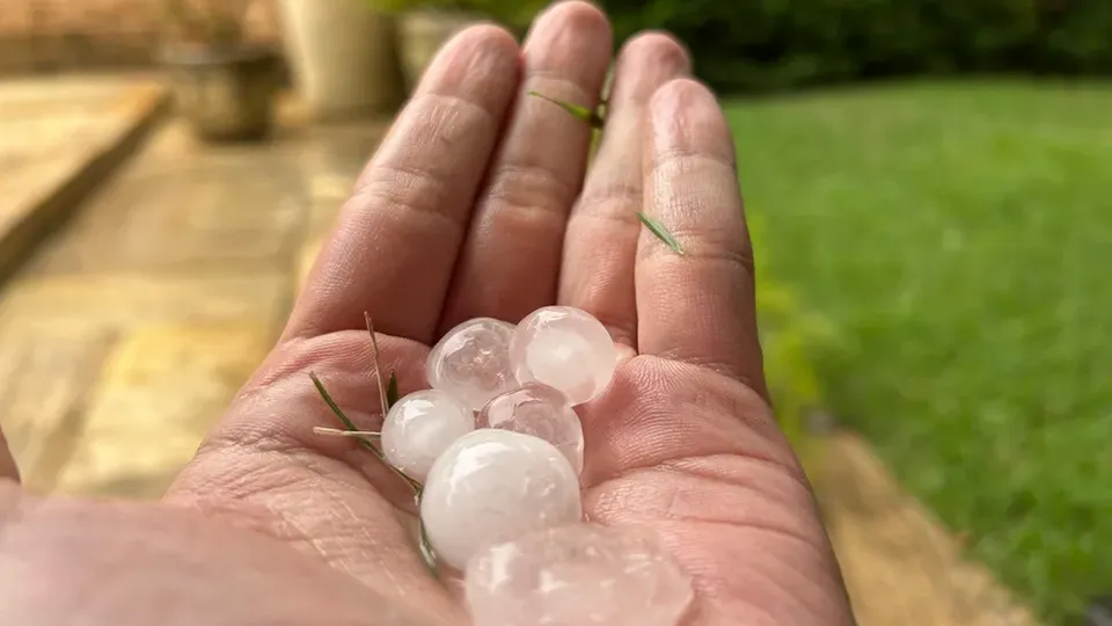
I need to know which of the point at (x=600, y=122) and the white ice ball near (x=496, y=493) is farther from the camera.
The point at (x=600, y=122).
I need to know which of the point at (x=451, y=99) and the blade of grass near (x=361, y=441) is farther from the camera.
The point at (x=451, y=99).
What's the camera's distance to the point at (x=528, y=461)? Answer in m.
0.243 m.
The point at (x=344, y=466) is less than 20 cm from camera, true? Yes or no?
No.
